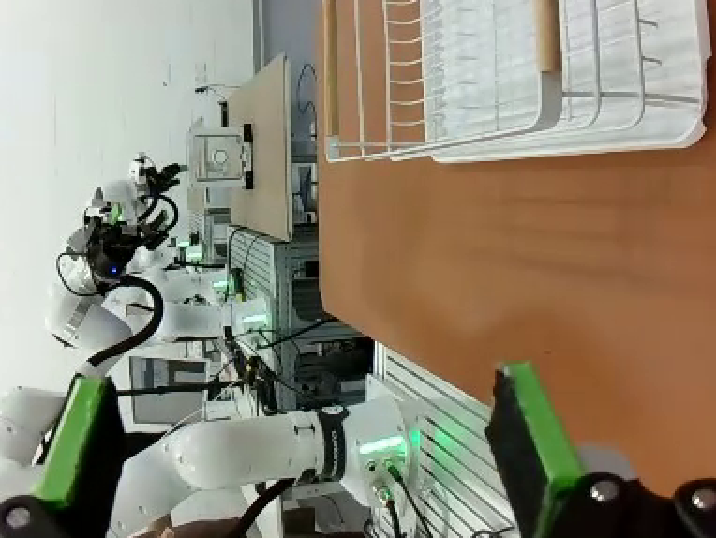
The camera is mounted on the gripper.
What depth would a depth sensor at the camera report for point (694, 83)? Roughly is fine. 411 millimetres
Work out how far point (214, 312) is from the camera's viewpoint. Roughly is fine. 2221 millimetres
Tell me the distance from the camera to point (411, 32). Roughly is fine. 857 millimetres
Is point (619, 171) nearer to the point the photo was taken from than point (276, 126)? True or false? True
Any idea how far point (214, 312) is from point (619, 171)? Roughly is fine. 1856 millimetres
